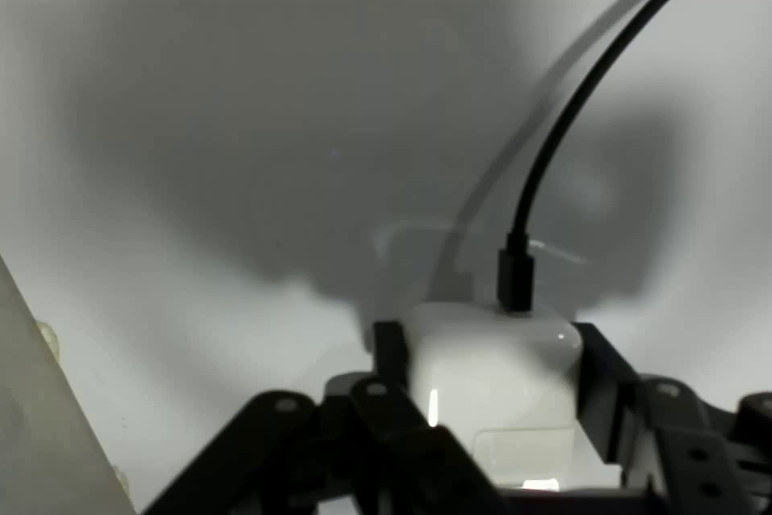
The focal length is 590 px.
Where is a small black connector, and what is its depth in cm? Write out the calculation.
Location: (514, 257)
Edge pixels: (514, 312), (517, 234)
Size in pixels = √((517 - 514)² + (312 - 234)²) = 78 px
True size ≈ 2.1 cm
Depth = focal length · true size / size in pixels = 590 · 2.1 / 78 = 15.9 cm
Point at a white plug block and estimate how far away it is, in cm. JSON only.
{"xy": [493, 366], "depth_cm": 14.3}
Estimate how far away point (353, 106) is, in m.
0.167
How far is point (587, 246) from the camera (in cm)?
17.3
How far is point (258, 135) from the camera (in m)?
0.170
